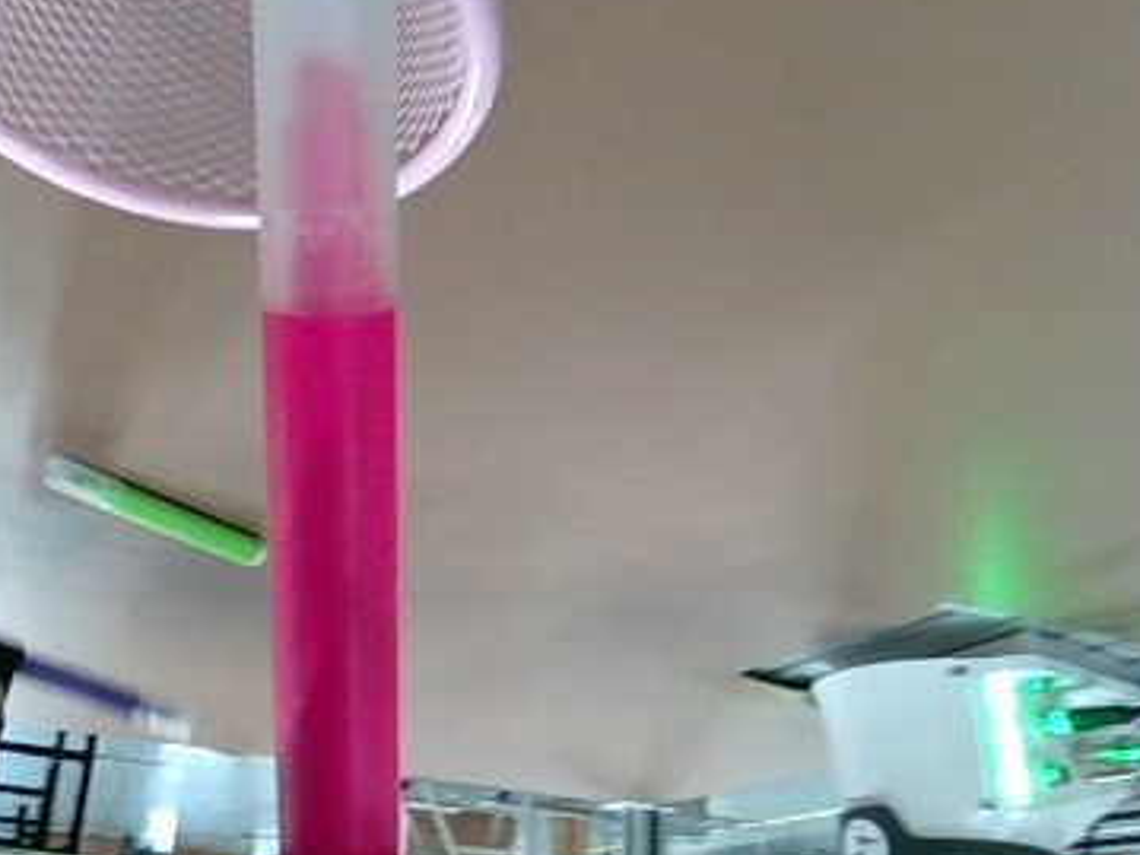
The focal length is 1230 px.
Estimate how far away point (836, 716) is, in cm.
74.5
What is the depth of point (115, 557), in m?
0.683
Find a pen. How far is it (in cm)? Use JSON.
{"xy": [335, 522], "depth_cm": 13.4}
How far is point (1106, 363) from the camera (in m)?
0.410
